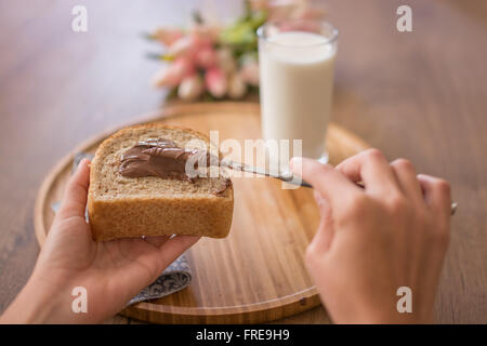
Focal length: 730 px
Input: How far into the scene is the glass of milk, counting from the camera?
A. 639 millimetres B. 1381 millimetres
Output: A
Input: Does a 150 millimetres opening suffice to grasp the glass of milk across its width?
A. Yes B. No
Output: A
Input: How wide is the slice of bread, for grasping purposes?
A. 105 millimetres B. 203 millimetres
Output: A
